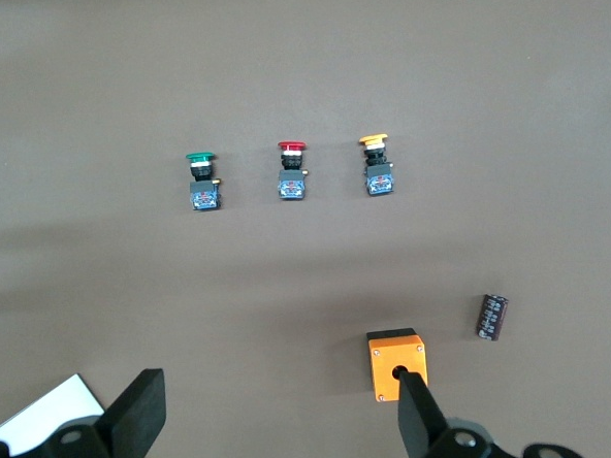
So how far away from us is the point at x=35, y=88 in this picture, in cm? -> Roughly 58.4 cm
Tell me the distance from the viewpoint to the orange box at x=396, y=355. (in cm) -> Roughly 53.8 cm
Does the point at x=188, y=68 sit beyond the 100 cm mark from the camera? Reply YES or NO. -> NO
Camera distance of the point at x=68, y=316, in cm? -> Roughly 61.8 cm
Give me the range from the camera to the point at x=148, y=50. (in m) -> Roughly 0.571 m
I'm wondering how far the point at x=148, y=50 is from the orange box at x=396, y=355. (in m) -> Roughly 0.551 m
